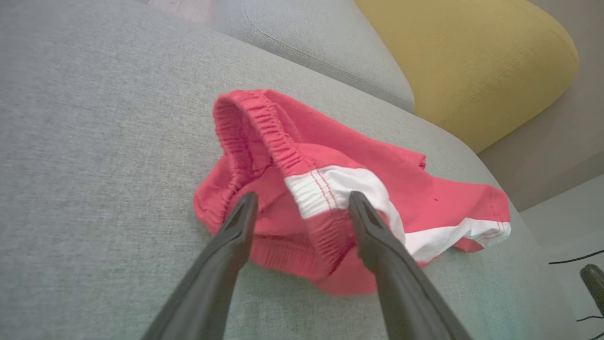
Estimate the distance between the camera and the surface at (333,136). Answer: roughly 15 cm
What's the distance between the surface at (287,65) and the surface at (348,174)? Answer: roughly 27 cm
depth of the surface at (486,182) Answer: roughly 46 cm
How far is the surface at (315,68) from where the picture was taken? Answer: roughly 51 cm
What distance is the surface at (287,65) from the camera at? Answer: roughly 33 cm
